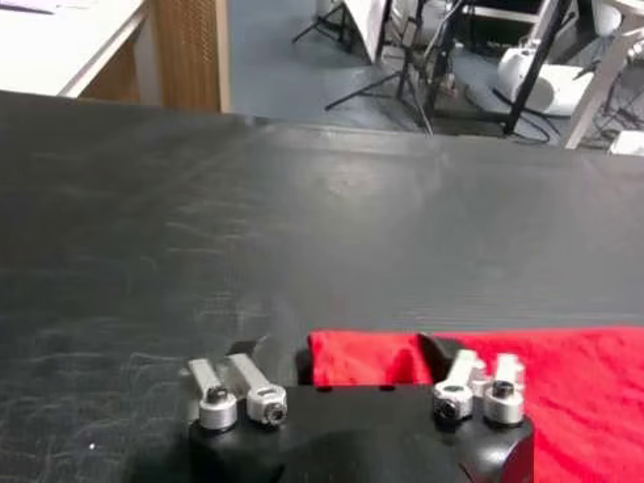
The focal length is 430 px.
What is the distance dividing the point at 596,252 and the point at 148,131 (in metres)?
0.363

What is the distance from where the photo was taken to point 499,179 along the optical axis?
37.5 cm

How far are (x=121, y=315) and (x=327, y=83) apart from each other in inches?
97.57

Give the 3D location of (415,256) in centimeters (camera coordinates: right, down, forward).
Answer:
(6.3, 1.0, 28.8)

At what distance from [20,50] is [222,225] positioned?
366 mm

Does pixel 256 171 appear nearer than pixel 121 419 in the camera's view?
No

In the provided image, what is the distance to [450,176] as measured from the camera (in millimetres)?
367

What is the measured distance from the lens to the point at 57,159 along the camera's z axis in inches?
12.32

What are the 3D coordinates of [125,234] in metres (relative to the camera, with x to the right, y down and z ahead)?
(-0.121, -0.004, 0.267)

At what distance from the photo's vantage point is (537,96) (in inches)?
95.61

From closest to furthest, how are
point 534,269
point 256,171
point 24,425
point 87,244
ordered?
point 24,425 → point 87,244 → point 534,269 → point 256,171

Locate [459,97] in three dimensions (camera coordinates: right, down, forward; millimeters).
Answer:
(836, -869, 2593)

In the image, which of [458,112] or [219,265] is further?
[458,112]

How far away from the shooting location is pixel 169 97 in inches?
37.56

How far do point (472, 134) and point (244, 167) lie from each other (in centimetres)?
214.3

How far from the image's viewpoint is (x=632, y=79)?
120.65 inches

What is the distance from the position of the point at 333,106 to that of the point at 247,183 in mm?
2046

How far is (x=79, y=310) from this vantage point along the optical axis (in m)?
0.223

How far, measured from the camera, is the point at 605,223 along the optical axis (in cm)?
34.7

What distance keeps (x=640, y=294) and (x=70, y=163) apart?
0.411 meters

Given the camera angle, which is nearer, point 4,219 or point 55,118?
point 4,219

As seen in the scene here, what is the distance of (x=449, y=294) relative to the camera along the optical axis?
267 millimetres

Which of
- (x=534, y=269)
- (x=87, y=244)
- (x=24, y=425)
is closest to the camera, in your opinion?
(x=24, y=425)
